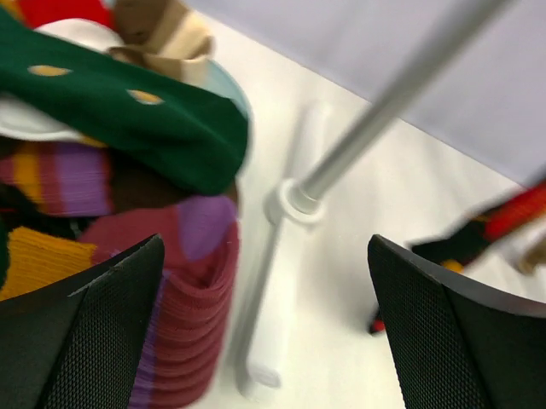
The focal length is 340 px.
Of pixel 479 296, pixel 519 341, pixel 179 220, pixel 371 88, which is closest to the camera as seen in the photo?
pixel 519 341

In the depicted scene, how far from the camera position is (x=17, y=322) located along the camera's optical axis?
6.3 cm

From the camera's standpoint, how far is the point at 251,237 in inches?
12.73

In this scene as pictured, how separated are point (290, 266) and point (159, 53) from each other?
8.49 inches

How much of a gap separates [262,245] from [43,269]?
0.651 ft

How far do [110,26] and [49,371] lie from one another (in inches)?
11.57

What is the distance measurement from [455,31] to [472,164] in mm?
464

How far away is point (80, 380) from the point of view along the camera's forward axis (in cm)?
8.4

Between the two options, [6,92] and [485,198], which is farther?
[485,198]

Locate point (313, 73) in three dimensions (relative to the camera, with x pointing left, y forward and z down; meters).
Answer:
(-0.064, 0.539, -0.214)

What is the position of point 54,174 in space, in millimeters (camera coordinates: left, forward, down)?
(123, 185, -18)

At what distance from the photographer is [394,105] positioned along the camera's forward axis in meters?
0.232

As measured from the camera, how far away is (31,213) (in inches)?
7.40

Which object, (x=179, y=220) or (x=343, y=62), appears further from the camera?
(x=343, y=62)

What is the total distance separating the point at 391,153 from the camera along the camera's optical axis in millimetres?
500

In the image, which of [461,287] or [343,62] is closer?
[461,287]

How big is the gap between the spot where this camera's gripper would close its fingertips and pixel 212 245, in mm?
52

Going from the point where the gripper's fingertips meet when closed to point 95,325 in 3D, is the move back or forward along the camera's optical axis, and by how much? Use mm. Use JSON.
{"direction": "back", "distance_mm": 58}

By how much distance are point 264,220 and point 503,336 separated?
28.1 cm

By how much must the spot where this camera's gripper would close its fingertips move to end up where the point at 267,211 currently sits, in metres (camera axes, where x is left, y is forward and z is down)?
(0.003, 0.194, -0.013)

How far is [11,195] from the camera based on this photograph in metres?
0.180

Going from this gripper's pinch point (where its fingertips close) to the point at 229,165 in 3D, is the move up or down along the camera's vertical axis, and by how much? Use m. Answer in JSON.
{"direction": "up", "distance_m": 0.042}

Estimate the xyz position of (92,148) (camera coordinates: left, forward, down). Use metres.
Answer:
(0.105, 0.193, -0.033)

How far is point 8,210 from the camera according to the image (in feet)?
0.614

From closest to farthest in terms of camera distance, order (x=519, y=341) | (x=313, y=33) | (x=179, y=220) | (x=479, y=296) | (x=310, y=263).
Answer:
(x=519, y=341) → (x=479, y=296) → (x=179, y=220) → (x=310, y=263) → (x=313, y=33)

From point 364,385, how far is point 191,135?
9.88 inches

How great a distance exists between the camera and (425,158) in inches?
20.96
